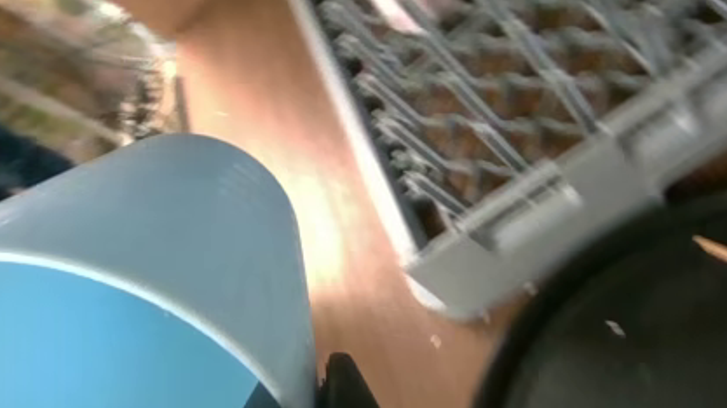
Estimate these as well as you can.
If I'm looking through this camera, how far away is point (372, 40) in centimeters? No need to be exact.
56
Tell me how far into the scene point (398, 231) sits, measured from the camera. Use centimeters. No need to be exact.
46
i need the depth for point (487, 98)
Use centimeters. No need to be exact.
48
Looking at this photo, is point (344, 333) farther from the camera than point (316, 18)?
no
